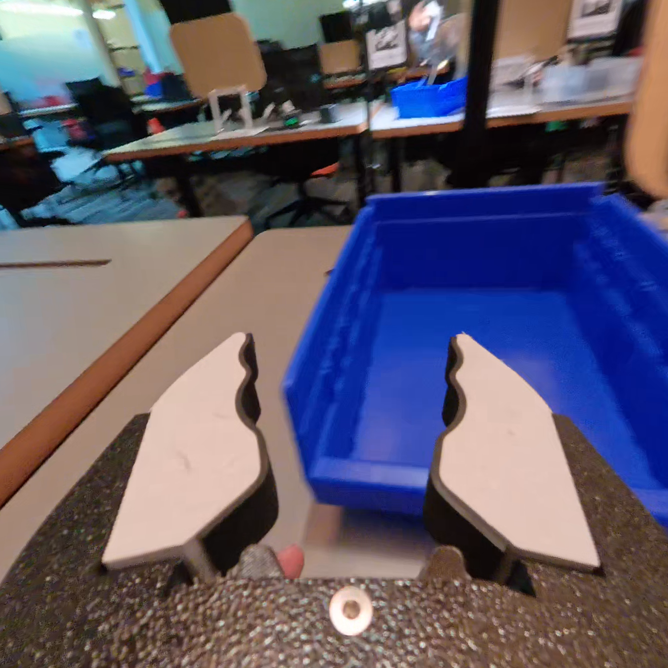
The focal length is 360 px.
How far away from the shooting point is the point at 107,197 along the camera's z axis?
4.342m

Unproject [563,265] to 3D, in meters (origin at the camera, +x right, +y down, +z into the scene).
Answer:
(0.235, -0.067, 0.355)

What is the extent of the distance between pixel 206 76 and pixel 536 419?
1941 mm

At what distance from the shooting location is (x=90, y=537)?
6.1 centimetres

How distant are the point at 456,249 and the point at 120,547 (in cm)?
37.8

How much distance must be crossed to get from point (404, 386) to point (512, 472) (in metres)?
0.223

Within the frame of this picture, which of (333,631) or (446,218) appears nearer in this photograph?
(333,631)

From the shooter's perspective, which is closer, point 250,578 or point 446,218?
point 250,578

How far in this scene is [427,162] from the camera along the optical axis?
10.622ft

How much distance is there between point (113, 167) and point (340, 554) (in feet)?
20.315

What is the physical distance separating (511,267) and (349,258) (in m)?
0.197

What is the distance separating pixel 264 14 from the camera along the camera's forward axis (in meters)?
5.081

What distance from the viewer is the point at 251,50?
1.503 m

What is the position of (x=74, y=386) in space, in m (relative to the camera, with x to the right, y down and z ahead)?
(-0.222, 0.048, 0.321)

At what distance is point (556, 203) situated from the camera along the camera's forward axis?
33.1 cm

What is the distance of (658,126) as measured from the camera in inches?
12.19

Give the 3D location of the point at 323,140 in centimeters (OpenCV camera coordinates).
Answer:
(-3.2, -86.7, 172.9)

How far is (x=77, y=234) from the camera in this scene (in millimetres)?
684

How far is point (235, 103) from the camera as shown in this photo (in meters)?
1.767

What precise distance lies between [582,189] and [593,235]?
4.4 cm
